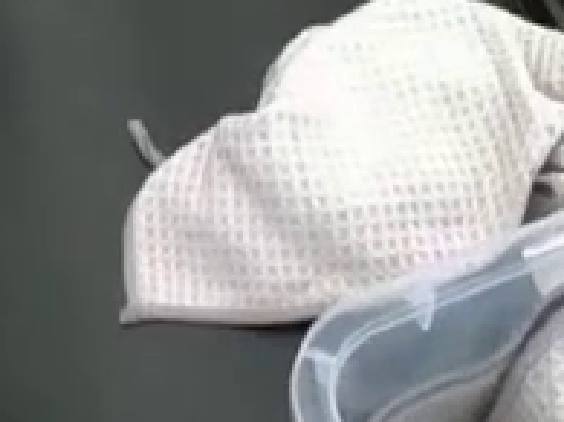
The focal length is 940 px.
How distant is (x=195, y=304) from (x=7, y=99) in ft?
0.509

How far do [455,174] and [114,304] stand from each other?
16.4 cm

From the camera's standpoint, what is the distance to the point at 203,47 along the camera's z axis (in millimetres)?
502

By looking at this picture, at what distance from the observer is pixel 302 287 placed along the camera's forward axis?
416 millimetres

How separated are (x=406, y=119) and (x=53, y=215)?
17.1cm

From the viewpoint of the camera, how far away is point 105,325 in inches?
16.55

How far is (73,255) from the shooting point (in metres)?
0.438

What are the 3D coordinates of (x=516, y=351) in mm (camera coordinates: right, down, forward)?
(75, 46, 307)

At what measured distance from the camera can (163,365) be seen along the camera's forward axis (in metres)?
0.412

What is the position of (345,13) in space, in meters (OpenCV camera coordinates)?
(0.031, -0.103, 0.517)

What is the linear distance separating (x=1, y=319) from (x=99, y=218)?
6.8 cm

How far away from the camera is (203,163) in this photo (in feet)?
1.458

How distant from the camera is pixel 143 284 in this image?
427 millimetres

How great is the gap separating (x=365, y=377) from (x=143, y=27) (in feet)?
0.931

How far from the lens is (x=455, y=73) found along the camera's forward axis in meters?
0.451

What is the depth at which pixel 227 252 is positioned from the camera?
0.425 m

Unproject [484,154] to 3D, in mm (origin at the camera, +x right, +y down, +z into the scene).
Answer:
(88, -23, 430)
